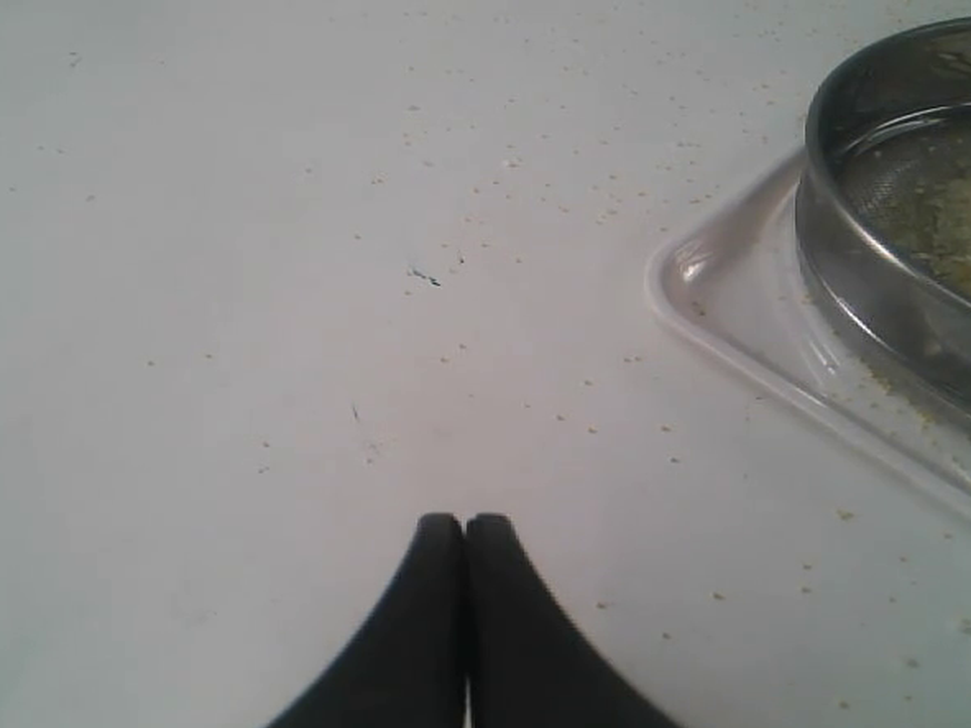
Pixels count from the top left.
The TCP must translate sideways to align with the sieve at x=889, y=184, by 17.5 centimeters to the right.
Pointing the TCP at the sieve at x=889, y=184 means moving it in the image up.
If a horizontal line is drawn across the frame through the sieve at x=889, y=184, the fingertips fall below it.
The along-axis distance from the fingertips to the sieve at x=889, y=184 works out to 23.2 centimeters.
